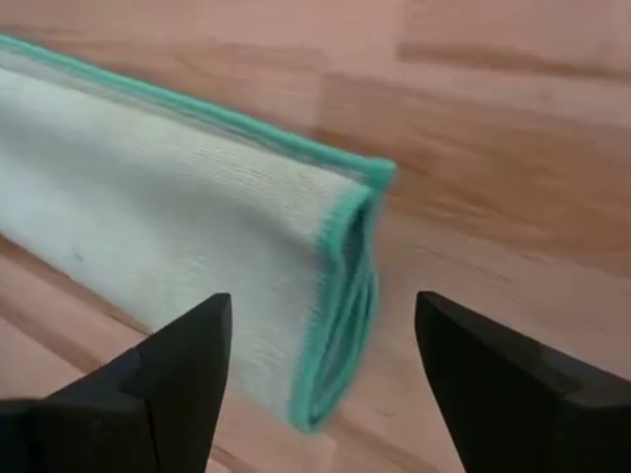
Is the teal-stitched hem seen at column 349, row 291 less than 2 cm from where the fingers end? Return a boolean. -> false
